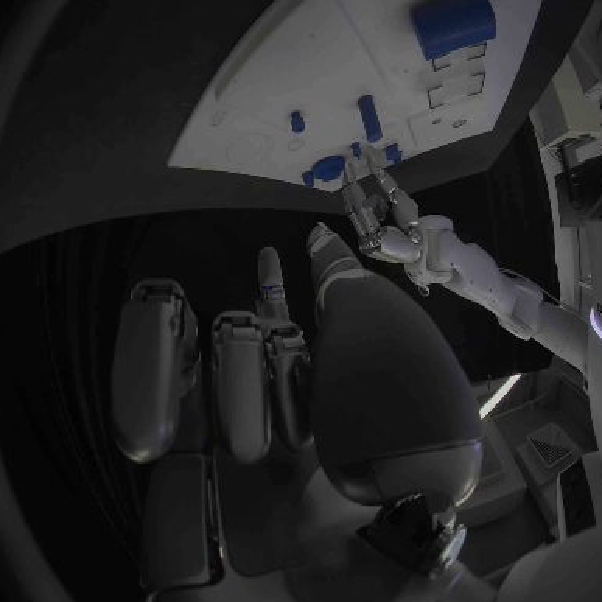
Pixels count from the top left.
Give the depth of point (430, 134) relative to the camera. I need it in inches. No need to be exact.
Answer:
approx. 10in
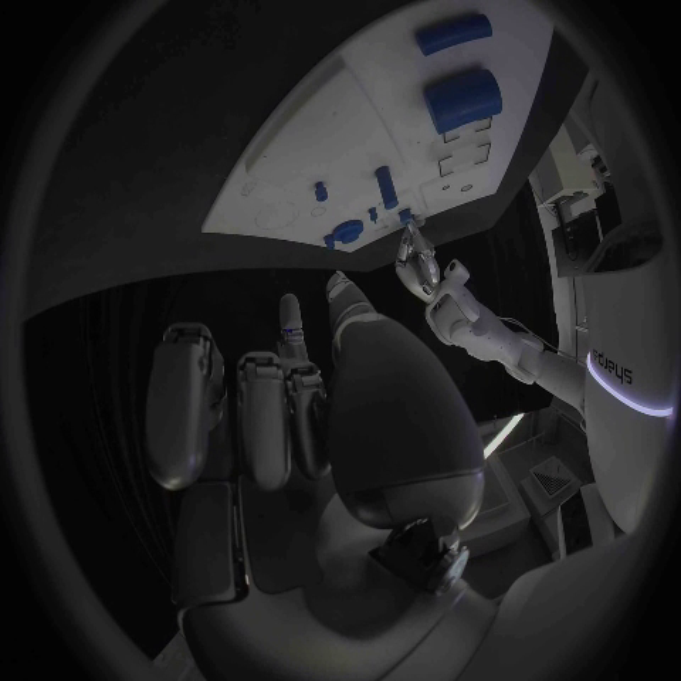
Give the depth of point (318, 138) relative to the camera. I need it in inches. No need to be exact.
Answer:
approx. 5in
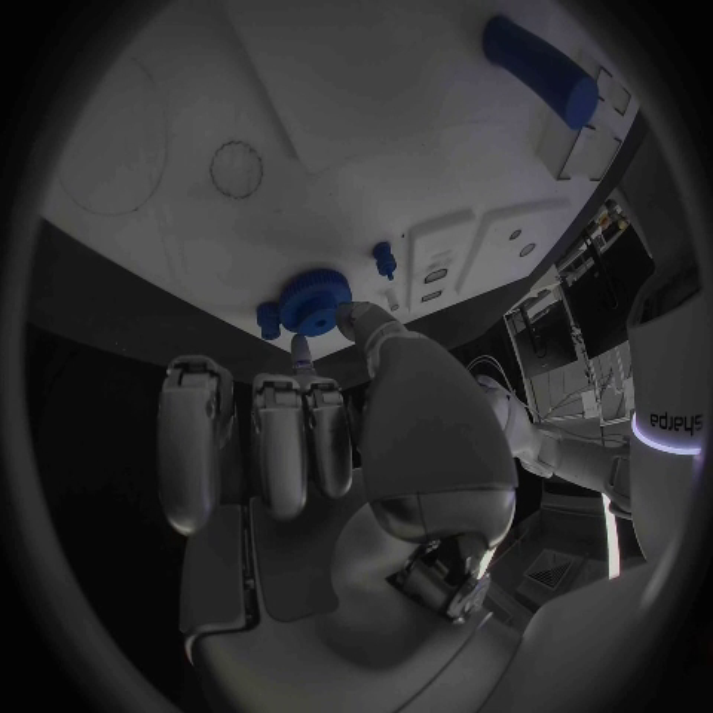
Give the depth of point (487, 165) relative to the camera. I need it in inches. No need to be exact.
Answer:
approx. 3in
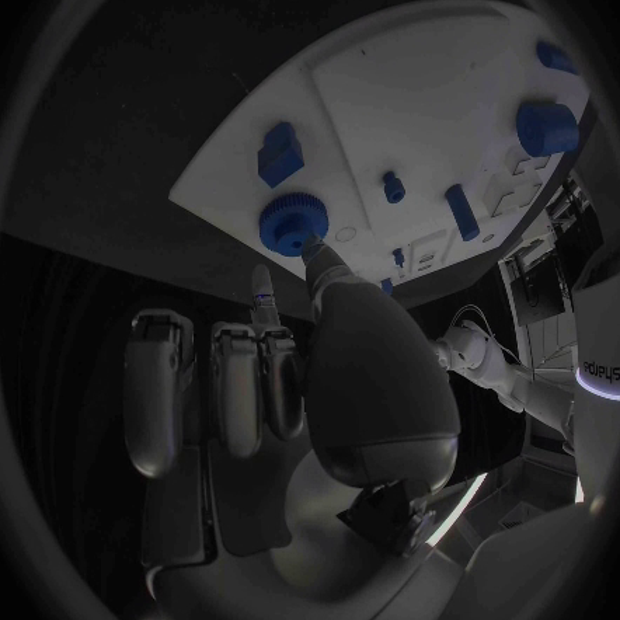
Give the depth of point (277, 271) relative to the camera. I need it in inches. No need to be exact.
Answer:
approx. 10in
